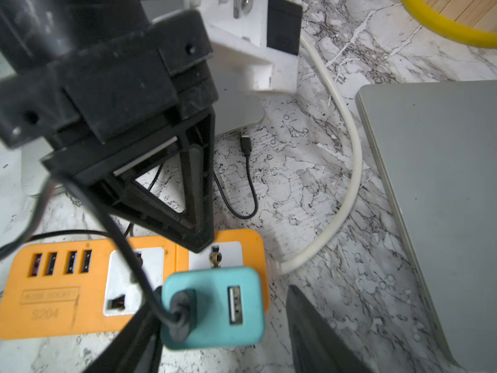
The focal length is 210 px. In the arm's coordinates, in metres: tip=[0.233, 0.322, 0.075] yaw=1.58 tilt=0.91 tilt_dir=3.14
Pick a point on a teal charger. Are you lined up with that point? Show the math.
Teal charger: pixel (230, 314)
Going straight down, the gripper lands at: (230, 300)
Error right in the picture ≈ 0.000 m
Error up in the picture ≈ -0.004 m
Picture right, in the arm's axes = (cos(yaw), sin(yaw)) = (cos(1.58), sin(1.58)) = (-0.009, 1.000)
Picture up, in the arm's axes = (-sin(yaw), cos(yaw)) = (-1.000, -0.009)
Move = error right × picture right + error up × picture up = 0.000 × (-0.009, 1.000) + (-0.004) × (-1.000, -0.009) = (0.004, 0.000) m
New position = tip + move = (0.233, 0.322) + (0.004, 0.000) = (0.237, 0.322) m
Distance to move = √(0.004² + 0.000²) = 0.004 m
Lined up (within 0.02 m)? 0.004 < 0.02, so yes
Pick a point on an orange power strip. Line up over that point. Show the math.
Orange power strip: pixel (71, 292)
Going straight down, the gripper lands at: (230, 300)
Error right in the picture ≈ -0.094 m
Error up in the picture ≈ 0.002 m
Picture right, in the arm's axes = (cos(yaw), sin(yaw)) = (cos(1.58), sin(1.58)) = (-0.009, 1.000)
Picture up, in the arm's axes = (-sin(yaw), cos(yaw)) = (-1.000, -0.009)
Move = error right × picture right + error up × picture up = -0.094 × (-0.009, 1.000) + 0.002 × (-1.000, -0.009) = (-0.001, -0.094) m
New position = tip + move = (0.233, 0.322) + (-0.001, -0.094) = (0.232, 0.228) m
Distance to move = √((-0.001)² + (-0.094)²) = 0.094 m
Already lined up (within 0.02 m)? 0.094 ≥ 0.02, so no
